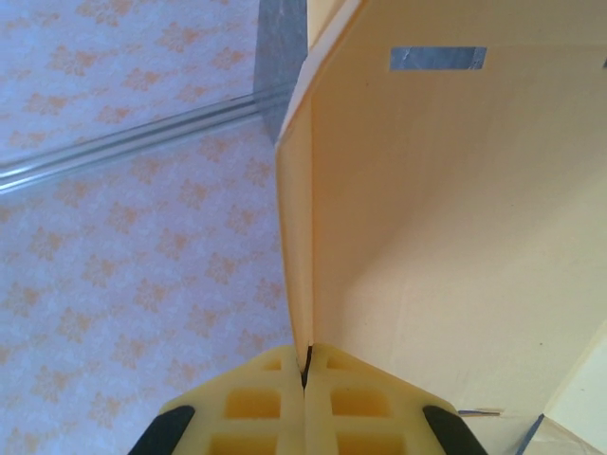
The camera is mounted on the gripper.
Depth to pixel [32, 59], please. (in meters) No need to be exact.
approximately 0.40 meters

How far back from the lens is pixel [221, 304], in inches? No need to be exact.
approximately 25 inches

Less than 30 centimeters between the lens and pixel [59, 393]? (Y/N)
N

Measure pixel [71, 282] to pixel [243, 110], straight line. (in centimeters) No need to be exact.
approximately 41 centimeters

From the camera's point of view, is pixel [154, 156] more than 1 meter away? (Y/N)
N

